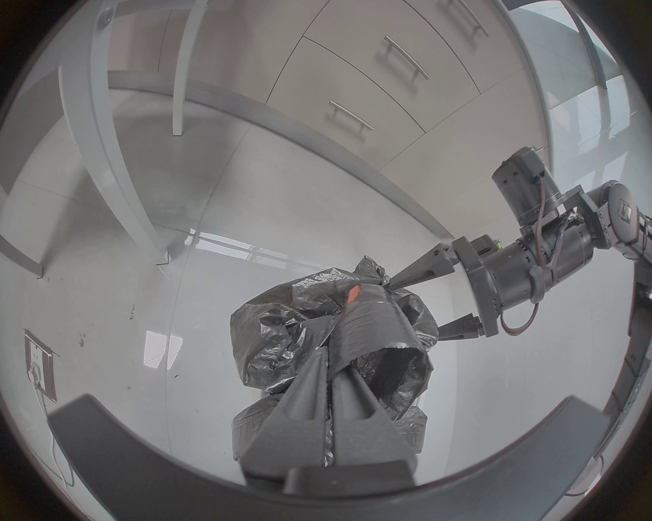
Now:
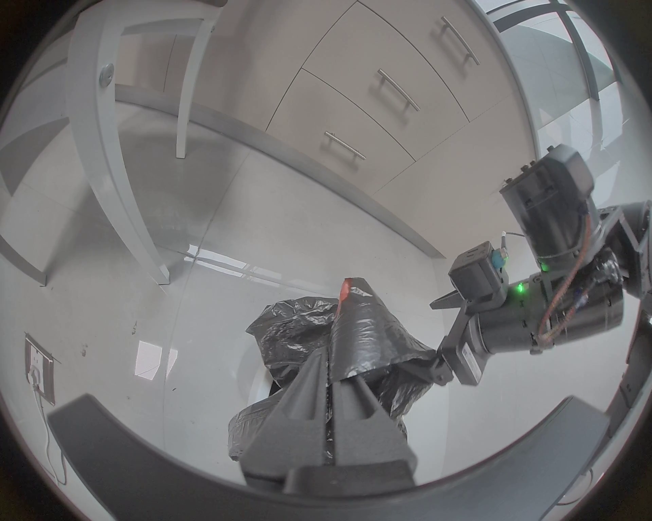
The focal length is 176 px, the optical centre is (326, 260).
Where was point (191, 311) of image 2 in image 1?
[192, 291]
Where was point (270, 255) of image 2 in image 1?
[275, 231]
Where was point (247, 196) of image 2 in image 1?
[249, 170]
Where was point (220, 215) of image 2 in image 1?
[220, 191]
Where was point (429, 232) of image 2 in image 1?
[438, 210]
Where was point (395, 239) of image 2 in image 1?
[402, 217]
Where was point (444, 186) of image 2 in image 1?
[454, 160]
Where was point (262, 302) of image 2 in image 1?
[266, 282]
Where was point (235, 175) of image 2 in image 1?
[235, 150]
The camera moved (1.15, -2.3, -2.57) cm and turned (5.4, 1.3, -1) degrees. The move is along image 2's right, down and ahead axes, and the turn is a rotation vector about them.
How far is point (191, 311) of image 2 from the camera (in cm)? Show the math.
In image 1: (192, 291)
Lens distortion: too large to triangulate
Depth ~ 29.9 cm
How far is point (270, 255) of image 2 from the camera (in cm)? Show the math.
In image 1: (275, 231)
Lens distortion: small
Corrected for the turn = (275, 231) rotated by (-5.4, -1.3, 1) degrees = (272, 247)
Disparity in y = 247 - 255 = -8 px, too small to triangulate
Depth ~ 45.8 cm
